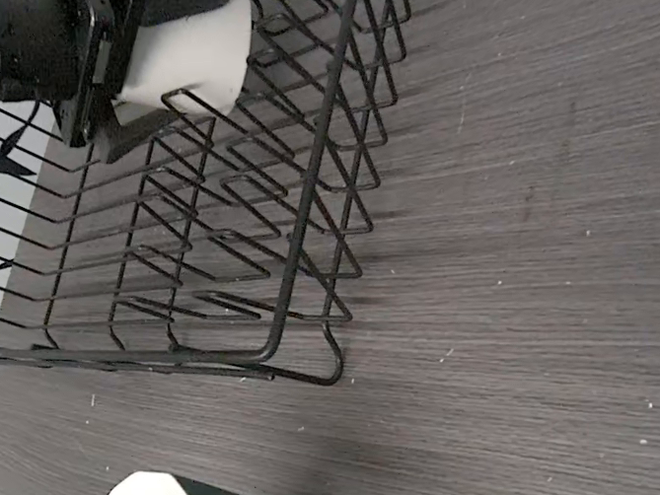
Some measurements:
The surface at (113, 35) is how far from the surface at (563, 390) (cm)? Roughly is fine. Answer in JSON.
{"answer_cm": 29}
How far is the surface at (563, 390) from me, looking through this camera (cm)? Roughly is fine. Answer in JSON.
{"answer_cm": 30}
Camera distance of the surface at (469, 298) (cm)? Roughly is fine. Answer in JSON.
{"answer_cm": 36}
Would you say the surface at (113, 35) or the surface at (543, 315) is farther from the camera? Answer in JSON.
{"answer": "surface at (113, 35)"}
If I'm looking through this camera, how far away is the surface at (288, 478) (cm)? Roughly is fine. Answer in JSON.
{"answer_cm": 38}
What's the length of the vector from the surface at (469, 298) to the surface at (511, 167) (cm)? Roughly is fine. Answer in JSON.
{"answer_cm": 7}
Camera distance of the surface at (605, 52) (cm)? Roughly is fine. Answer in JSON.
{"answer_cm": 37}
